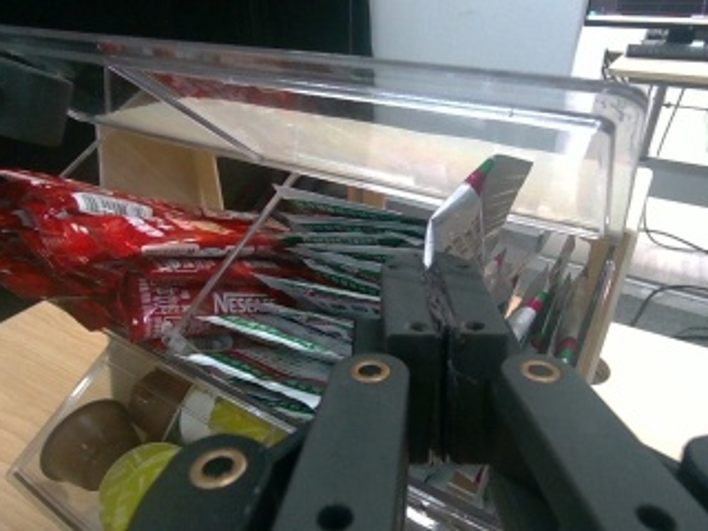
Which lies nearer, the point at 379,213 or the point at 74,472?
the point at 379,213

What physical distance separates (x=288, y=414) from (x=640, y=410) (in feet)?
1.214

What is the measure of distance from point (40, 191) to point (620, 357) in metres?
0.472

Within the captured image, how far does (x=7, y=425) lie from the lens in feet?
1.340

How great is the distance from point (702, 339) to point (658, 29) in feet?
3.327

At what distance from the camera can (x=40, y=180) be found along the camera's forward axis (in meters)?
0.211

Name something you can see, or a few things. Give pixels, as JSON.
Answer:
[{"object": "white-and-green sachet", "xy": [463, 226]}]

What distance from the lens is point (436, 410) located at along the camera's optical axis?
0.252ft

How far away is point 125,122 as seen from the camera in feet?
0.826

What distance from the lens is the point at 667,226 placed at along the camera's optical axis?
2.032m

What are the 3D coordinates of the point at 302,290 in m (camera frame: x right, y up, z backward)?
(-0.020, -0.010, -0.192)

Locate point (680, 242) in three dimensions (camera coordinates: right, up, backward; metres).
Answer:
(1.369, 0.097, -1.923)

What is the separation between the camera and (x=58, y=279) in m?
0.191

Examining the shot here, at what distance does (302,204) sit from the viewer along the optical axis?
0.201 m

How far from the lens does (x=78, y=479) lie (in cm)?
28.4

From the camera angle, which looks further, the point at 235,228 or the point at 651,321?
the point at 651,321

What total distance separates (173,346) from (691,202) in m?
1.957

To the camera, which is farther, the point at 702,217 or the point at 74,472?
the point at 702,217
